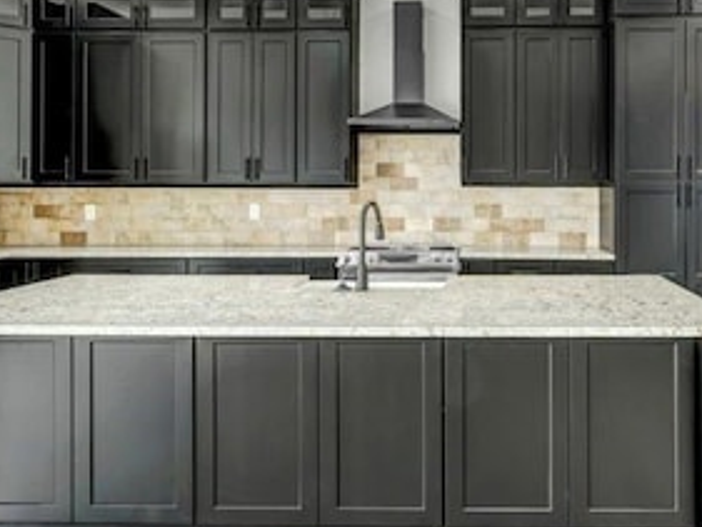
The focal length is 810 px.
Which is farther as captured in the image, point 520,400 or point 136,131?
point 136,131

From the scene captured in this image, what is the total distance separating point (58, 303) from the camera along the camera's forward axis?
10.4 feet

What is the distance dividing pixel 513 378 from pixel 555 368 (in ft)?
0.49

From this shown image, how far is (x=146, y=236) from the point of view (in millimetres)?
6067

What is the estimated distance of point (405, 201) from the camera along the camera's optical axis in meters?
5.66

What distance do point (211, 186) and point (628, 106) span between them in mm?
2807

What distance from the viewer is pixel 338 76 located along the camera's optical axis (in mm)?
5333

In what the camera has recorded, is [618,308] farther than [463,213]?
No

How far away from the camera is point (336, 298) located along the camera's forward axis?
3105 mm

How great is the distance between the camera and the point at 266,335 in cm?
281

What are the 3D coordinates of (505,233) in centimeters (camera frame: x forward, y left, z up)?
(558, -109, 21)

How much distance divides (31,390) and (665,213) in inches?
137

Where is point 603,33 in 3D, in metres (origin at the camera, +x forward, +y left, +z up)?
(4.92, -1.62, 1.47)

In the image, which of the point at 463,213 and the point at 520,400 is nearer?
the point at 520,400

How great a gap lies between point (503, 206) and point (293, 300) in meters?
2.81

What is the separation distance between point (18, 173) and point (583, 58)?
12.4 ft

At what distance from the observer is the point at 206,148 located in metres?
5.55

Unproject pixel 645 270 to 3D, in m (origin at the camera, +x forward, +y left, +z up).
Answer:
(4.78, -1.80, -0.05)

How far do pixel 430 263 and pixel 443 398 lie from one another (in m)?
2.08

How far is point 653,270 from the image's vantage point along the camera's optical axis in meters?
4.76

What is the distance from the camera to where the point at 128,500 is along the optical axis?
10.1ft
